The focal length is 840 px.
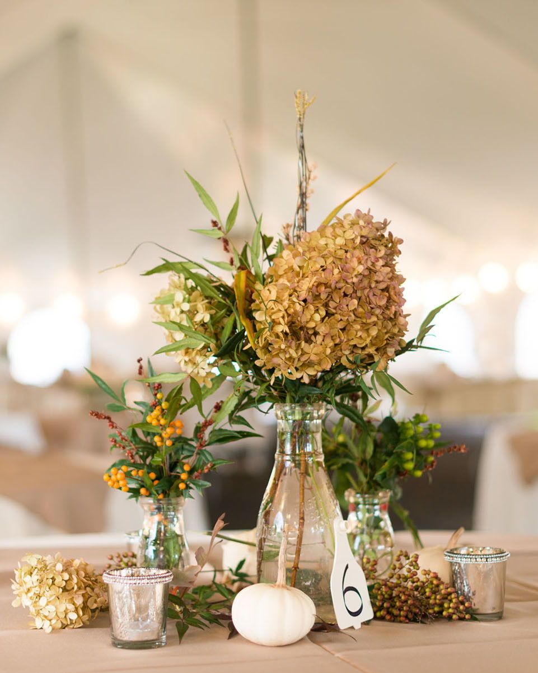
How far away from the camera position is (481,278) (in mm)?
7277

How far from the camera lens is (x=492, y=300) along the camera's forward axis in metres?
7.26

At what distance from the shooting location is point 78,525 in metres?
2.97

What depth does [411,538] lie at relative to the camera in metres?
1.51

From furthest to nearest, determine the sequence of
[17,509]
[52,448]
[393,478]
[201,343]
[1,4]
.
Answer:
[1,4] > [52,448] > [17,509] > [393,478] > [201,343]

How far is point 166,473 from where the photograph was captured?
0.98 meters

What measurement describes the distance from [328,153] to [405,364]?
1.99 m

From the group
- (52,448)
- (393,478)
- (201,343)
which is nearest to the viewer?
(201,343)

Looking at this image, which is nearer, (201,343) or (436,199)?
(201,343)

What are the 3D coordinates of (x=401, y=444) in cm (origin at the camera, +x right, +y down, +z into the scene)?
(17, 14, 109)

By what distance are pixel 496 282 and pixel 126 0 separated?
153 inches

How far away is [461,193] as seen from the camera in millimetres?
7199

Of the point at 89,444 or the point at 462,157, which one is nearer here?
the point at 89,444

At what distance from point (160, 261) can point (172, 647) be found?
6794 mm

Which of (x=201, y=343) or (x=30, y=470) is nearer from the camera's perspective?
(x=201, y=343)

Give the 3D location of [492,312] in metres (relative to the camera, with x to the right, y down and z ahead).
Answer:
(1.93, -0.21, 7.25)

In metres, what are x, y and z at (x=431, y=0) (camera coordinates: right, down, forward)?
(1.34, -2.77, 6.93)

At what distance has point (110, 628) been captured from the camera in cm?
85

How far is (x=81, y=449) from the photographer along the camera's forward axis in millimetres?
4809

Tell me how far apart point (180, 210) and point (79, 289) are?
45.3 inches

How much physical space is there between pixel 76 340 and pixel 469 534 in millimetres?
6211

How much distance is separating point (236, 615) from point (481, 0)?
22.4 feet

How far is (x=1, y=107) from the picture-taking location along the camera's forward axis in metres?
7.20
